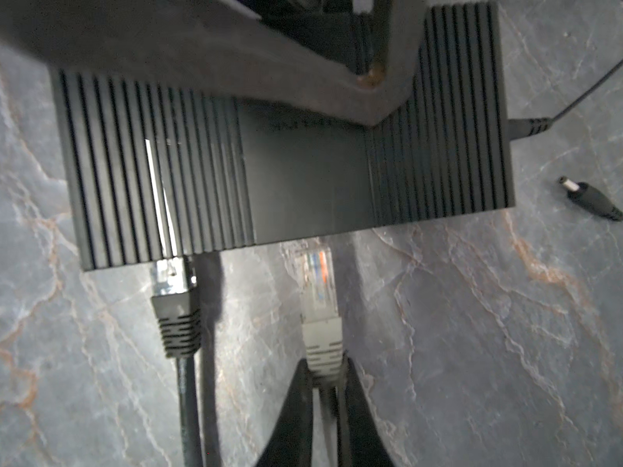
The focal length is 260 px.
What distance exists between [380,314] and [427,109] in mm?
79

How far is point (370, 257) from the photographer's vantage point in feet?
0.372

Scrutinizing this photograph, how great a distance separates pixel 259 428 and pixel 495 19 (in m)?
0.170

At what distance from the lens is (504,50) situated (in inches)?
4.39

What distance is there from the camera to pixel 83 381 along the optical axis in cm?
11.0

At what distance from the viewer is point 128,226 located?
3.19 inches

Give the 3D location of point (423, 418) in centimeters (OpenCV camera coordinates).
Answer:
(5.1, 7.8, 12.0)

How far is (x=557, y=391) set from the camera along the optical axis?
12.4cm

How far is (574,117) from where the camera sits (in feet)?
0.380

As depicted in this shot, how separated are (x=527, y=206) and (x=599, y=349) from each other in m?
0.077

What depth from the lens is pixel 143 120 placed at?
8.1cm

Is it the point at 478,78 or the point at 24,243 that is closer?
the point at 478,78

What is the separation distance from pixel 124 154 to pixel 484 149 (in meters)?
0.116

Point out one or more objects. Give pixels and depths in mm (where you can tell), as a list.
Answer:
- black plug (175, 308): 93 mm
- switch (308, 182): 85 mm
- loose barrel connector (587, 197): 112 mm
- grey plug (318, 283)

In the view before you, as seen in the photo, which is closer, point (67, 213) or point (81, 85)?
point (81, 85)

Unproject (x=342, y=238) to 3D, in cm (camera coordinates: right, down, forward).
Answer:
(1.4, 0.2, 11.2)

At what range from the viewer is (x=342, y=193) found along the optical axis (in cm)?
8.6
